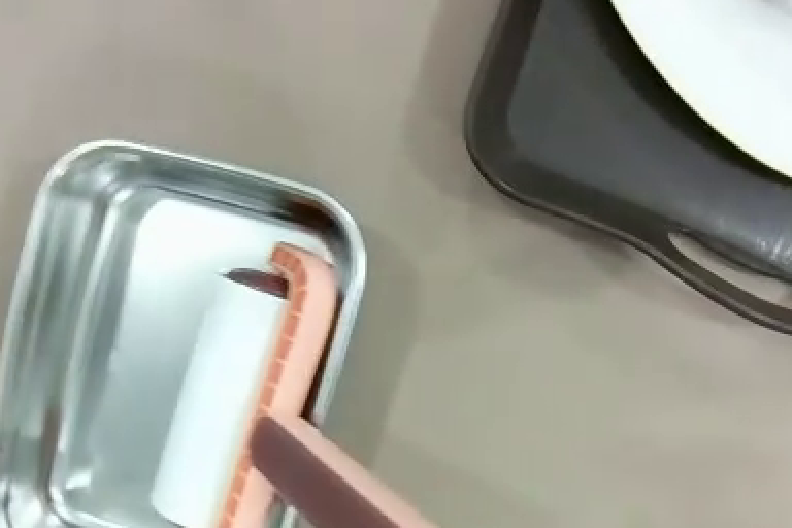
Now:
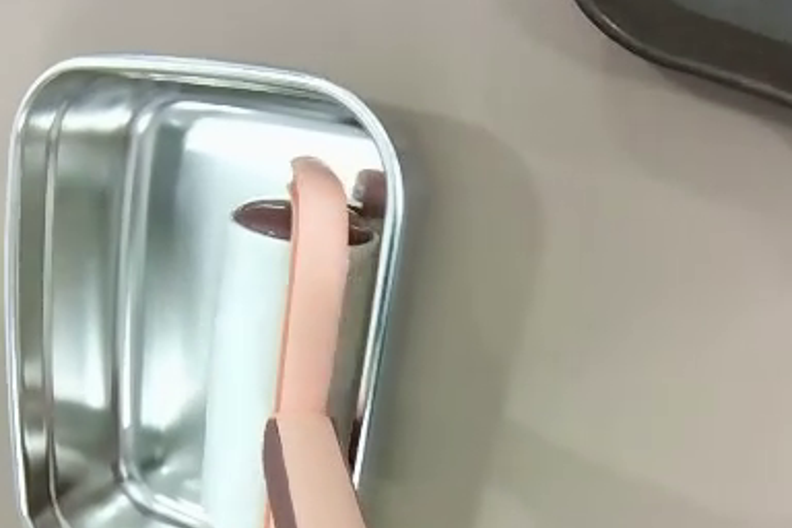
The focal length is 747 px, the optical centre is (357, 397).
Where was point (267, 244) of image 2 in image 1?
[261, 296]
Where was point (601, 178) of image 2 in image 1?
[463, 272]
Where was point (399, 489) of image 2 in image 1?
hidden
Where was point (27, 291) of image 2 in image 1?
[25, 320]
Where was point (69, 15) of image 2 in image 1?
[51, 96]
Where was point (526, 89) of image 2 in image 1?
[417, 208]
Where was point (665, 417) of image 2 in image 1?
[500, 437]
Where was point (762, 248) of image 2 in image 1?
[568, 321]
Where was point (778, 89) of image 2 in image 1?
[592, 219]
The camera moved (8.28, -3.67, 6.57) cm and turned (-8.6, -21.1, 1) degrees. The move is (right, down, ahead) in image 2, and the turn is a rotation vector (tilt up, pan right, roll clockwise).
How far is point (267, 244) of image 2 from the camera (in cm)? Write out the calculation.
Match in image 1: (261, 296)
Lens distortion: small
With the camera's turn undone = (261, 296) rotated by (8.6, 21.1, -1) degrees = (539, 173)
Shift in x = 539 − 267 = 272 px
Pixels from centre = 539 − 357 = 182 px
Depth = (focal length × move right − pixels from centre × move ahead) ÷ shift = (747 × 8.28 − 182 × 6.57) ÷ 272 = (6185.16 − 1195.74) ÷ 272 = 4989.42 ÷ 272 = 18.3 cm
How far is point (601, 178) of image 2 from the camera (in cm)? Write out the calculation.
Match in image 1: (463, 272)
Lens distortion: too large to triangulate
Estimated depth ≈ 20.2 cm
